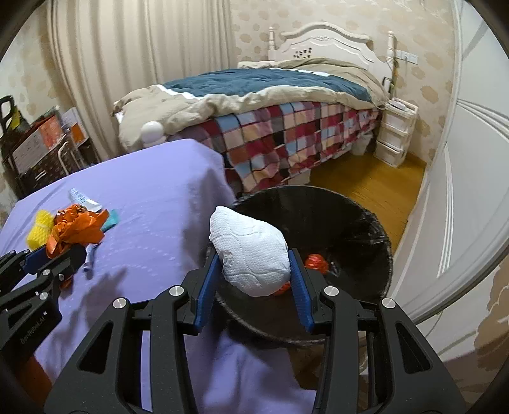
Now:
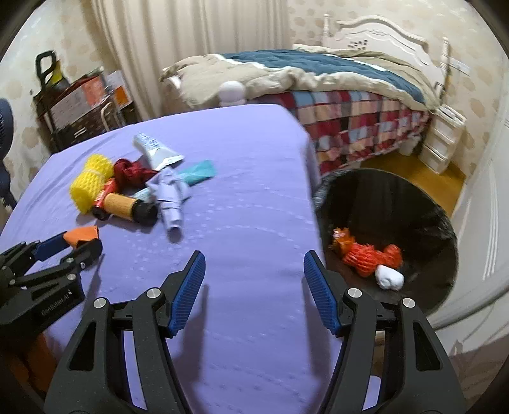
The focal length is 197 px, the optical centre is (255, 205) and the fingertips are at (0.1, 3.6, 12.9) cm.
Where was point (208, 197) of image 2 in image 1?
[111, 242]
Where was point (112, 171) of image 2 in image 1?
[54, 224]
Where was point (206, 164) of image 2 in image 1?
[112, 213]
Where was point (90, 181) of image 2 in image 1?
[39, 233]
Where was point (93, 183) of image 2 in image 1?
[42, 235]
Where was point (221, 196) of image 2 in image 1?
[118, 240]
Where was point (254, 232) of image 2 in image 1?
[132, 270]
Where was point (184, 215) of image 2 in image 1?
[95, 258]
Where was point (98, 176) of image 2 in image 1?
[45, 229]
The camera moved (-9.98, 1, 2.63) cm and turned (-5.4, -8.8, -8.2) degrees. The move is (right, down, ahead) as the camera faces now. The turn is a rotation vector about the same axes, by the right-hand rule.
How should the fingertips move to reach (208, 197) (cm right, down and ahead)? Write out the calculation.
Match in image 1: (111, 242)
Lens distortion: too large to triangulate
Depth by eye ~ 18.5 cm
Right of the camera = (x - centre x) * depth / focal length = (208 - 255) * 18.5 / 197 = -4.4 cm
Down from the camera = (y - centre y) * depth / focal length = (197 - 205) * 18.5 / 197 = -0.8 cm
Offset = (right, down, depth) - fingertips = (-4.4, -0.8, 18.5) - (0.1, 3.6, 12.9) = (-4.5, -4.4, 5.6) cm
Is that point where the fingertips would close? no
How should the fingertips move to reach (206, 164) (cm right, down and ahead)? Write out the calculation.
Match in image 1: (112, 213)
Lens distortion: too large to triangulate
Depth by eye ~ 21.3 cm
Right of the camera ~ -5.4 cm
Down from the camera ~ -4.6 cm
Offset = (right, down, depth) - fingertips = (-5.4, -4.6, 21.3) - (0.1, 3.6, 12.9) = (-5.5, -8.2, 8.4) cm
Is that point where the fingertips would close? no
